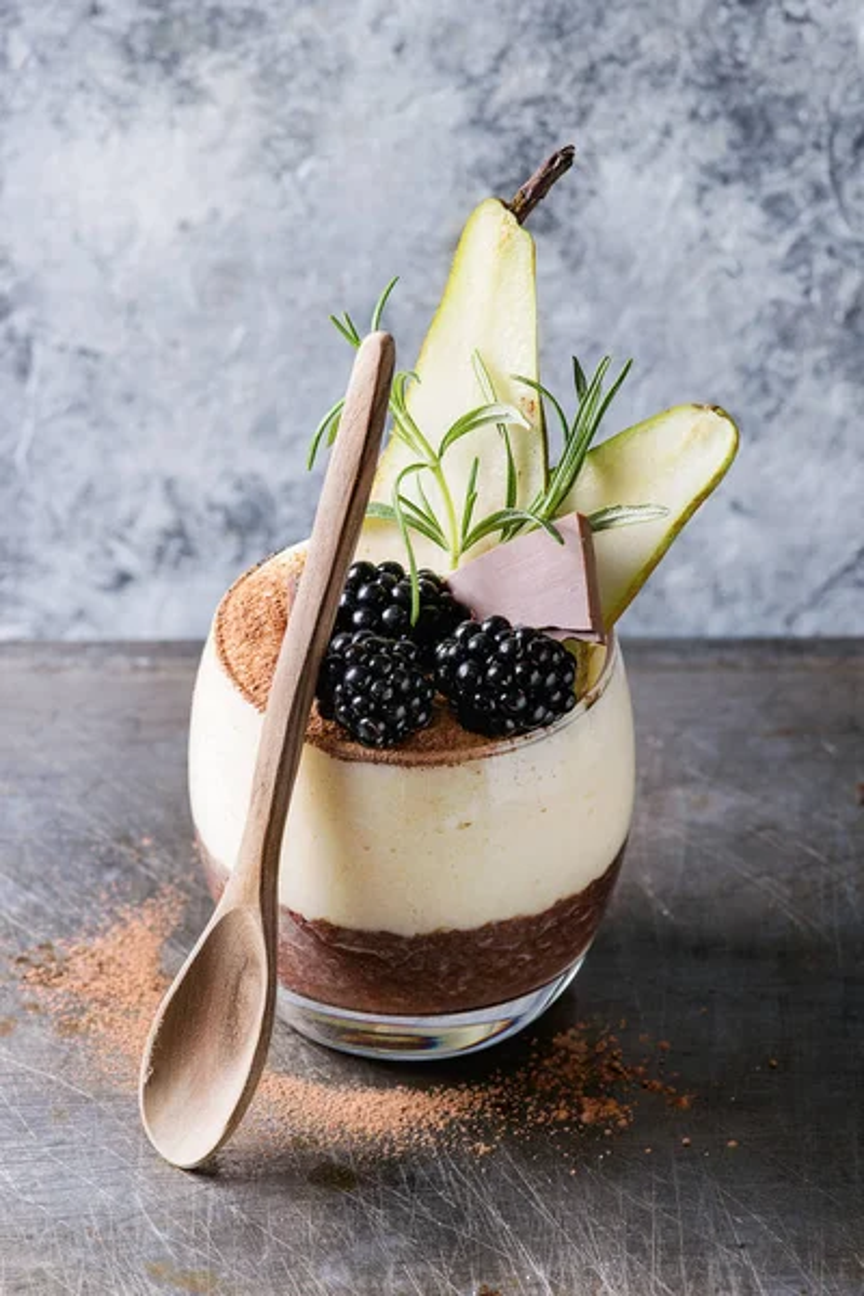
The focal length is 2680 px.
The depth of the clear drinking glass seen at (428, 867) is 49.5 cm.
The actual distance between the layered dessert in glass seen at (456, 681) and the point at (456, 891) is close to 4.0 cm.
As far as I can tell, the rosemary sprig seen at (471, 422) is 50.5 cm from the camera.
For the pear slice seen at (454, 381) versus the point at (636, 39), the deeper object is the point at (636, 39).
The segment joining the blackberry seen at (504, 677) and the rosemary sprig seen at (471, 422) has a length of 5.2 cm.
The blackberry seen at (504, 677) appears at a camera distance of 48.4 cm.
In the depth comparison of the layered dessert in glass seen at (456, 681) and the point at (675, 992), the closer one is the layered dessert in glass seen at (456, 681).
The distance from the camera to the wooden spoon seen at (245, 916) is 49.7 cm.
